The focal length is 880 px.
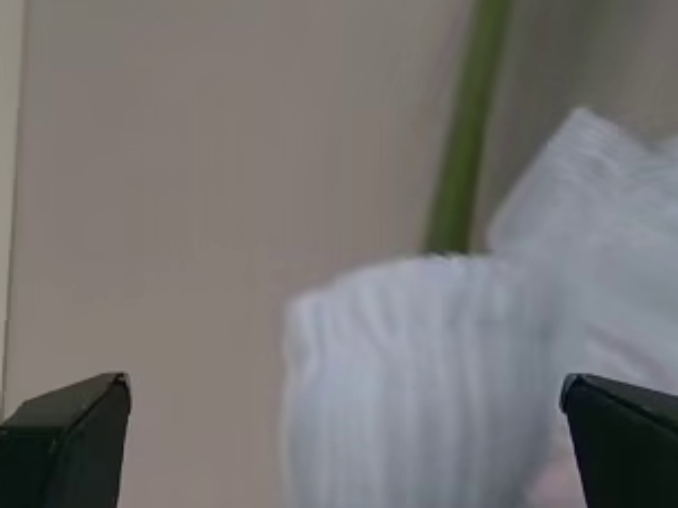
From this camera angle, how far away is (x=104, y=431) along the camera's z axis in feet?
0.29

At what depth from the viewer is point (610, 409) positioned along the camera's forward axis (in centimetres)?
9.6

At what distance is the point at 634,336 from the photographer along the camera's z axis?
0.26m

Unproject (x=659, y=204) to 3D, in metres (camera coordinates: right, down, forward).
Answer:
(0.098, -0.015, 0.281)

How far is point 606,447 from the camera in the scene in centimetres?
9.6

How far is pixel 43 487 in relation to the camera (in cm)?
6.8

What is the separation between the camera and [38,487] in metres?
0.07

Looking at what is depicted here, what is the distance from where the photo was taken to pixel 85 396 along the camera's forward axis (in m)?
0.09

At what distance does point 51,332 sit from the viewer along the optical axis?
1.191ft

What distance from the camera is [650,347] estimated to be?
25.6 centimetres
